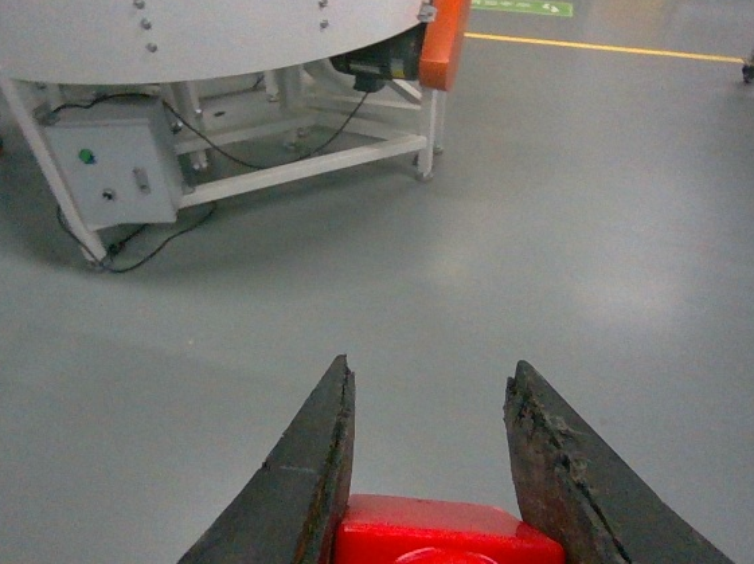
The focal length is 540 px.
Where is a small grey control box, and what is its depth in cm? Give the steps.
Position in the image: (113, 148)
Edges: (101, 102), (129, 221)
Size in the image = √((129 − 101)² + (221 − 102)²) = 122 px
Physical size ≈ 32.1 cm
Depth = focal length × physical size ÷ size in the image = 540 × 32.1 ÷ 122 = 142.1 cm
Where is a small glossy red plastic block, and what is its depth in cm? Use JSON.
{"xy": [382, 529], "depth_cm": 7.9}
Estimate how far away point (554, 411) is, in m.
0.08
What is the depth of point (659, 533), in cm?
6.2
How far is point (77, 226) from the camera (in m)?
1.48
